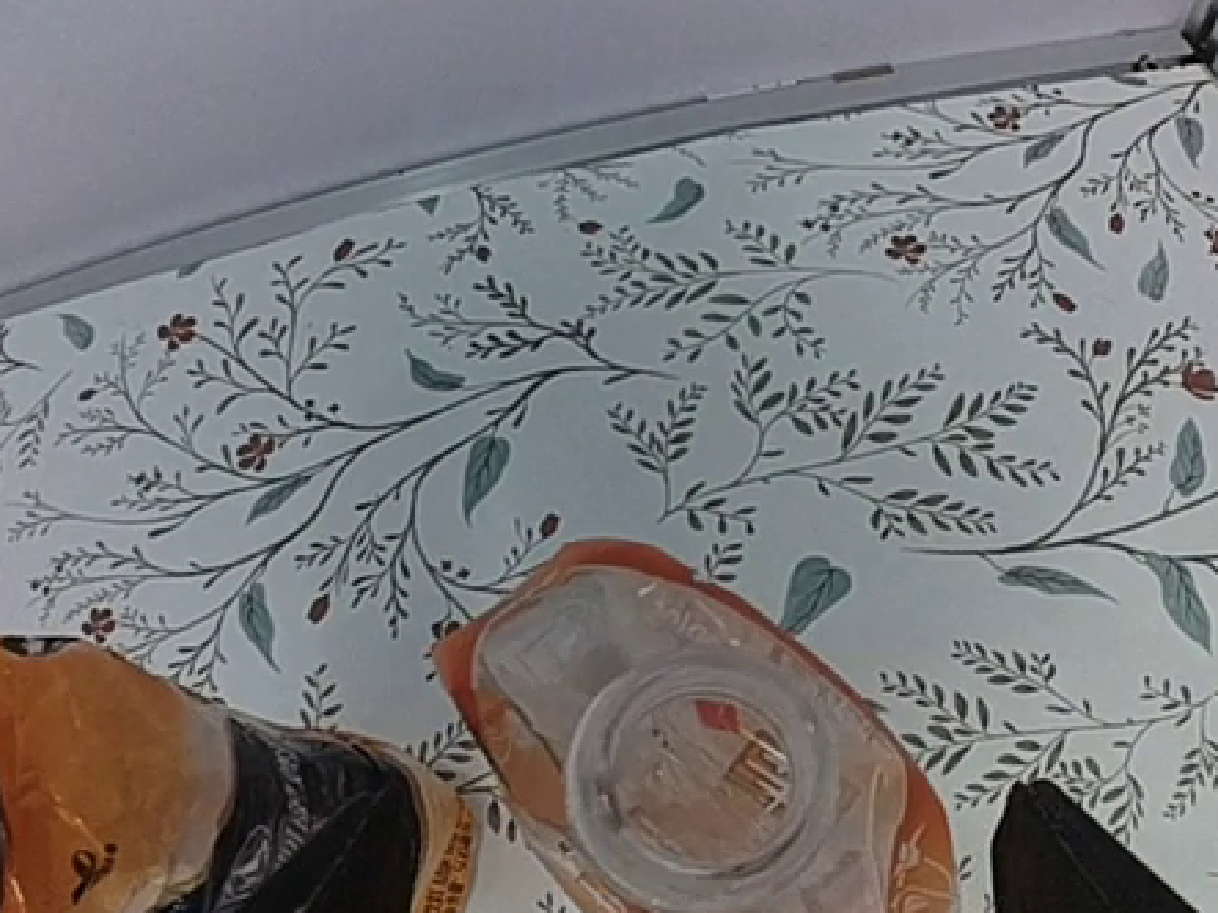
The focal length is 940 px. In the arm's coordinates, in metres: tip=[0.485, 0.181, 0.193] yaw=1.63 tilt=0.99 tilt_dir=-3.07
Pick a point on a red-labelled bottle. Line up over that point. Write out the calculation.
Red-labelled bottle: at (713, 793)
Spot straight below the gripper: (710, 850)
Error right in the image ≈ 0.001 m
Error up in the image ≈ 0.009 m
Image right, in the arm's axes = (cos(yaw), sin(yaw)) = (cos(1.63), sin(1.63)) = (-0.059, 0.998)
Image up, in the arm's axes = (-sin(yaw), cos(yaw)) = (-0.998, -0.059)
Move = error right × image right + error up × image up = 0.001 × (-0.059, 0.998) + 0.009 × (-0.998, -0.059) = (-0.009, 0.000) m
New position = tip + move = (0.485, 0.181) + (-0.009, 0.000) = (0.476, 0.181) m
Length of the move = √((-0.009)² + 0.000²) = 0.009 m
Already lined up (within 0.02 m)? 0.009 < 0.02, so yes
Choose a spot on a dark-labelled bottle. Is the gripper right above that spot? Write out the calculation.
Dark-labelled bottle: at (136, 862)
Spot straight below the gripper: (710, 850)
Error right in the image ≈ -0.074 m
Error up in the image ≈ -0.009 m
Image right, in the arm's axes = (cos(yaw), sin(yaw)) = (cos(1.63), sin(1.63)) = (-0.059, 0.998)
Image up, in the arm's axes = (-sin(yaw), cos(yaw)) = (-0.998, -0.059)
Move = error right × image right + error up × image up = -0.074 × (-0.059, 0.998) + (-0.009) × (-0.998, -0.059) = (0.013, -0.073) m
New position = tip + move = (0.485, 0.181) + (0.013, -0.073) = (0.498, 0.108) m
Length of the move = √(0.013² + (-0.073)²) = 0.074 m
Lined up (within 0.02 m)? 0.074 ≥ 0.02, so no
